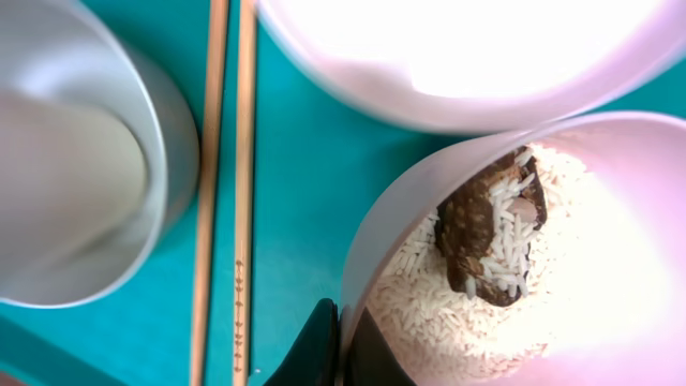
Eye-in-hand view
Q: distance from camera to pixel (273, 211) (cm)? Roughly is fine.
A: 16 cm.
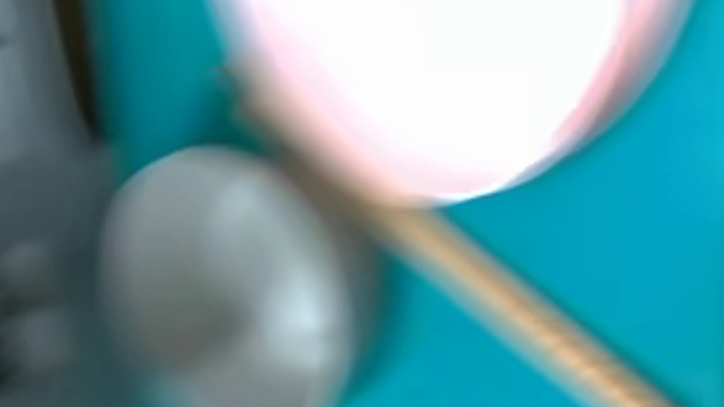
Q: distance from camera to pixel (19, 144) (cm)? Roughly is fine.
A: 42 cm.
